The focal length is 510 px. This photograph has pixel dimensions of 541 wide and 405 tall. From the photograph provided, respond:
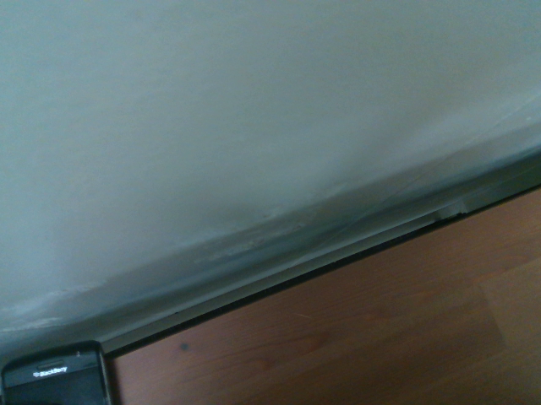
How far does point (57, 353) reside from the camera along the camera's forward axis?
0.338 meters

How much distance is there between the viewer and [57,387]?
0.329 meters
